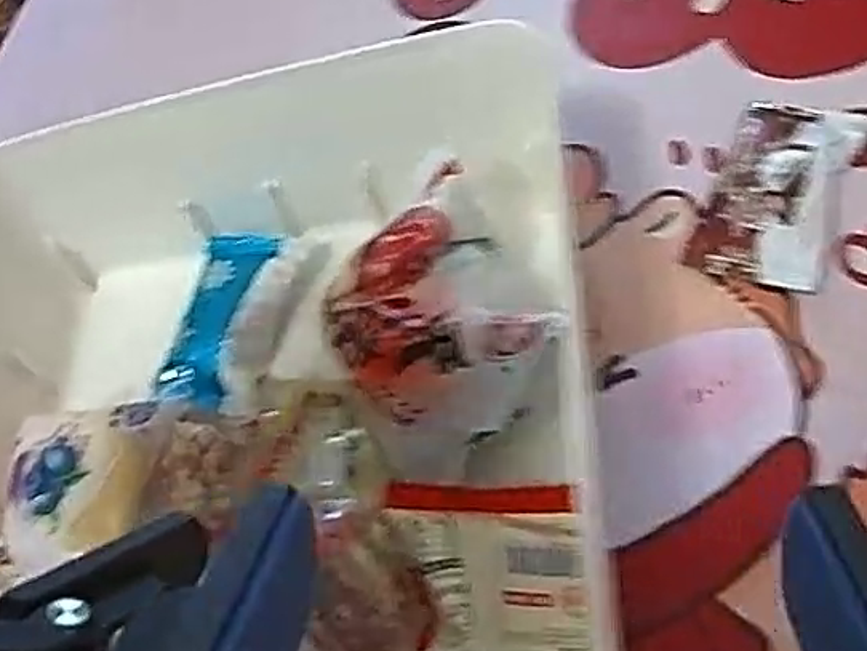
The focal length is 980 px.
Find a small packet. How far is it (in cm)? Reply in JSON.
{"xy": [762, 226], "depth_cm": 34.0}
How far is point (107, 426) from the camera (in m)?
0.318
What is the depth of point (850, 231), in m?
0.348
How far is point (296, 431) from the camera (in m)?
0.304
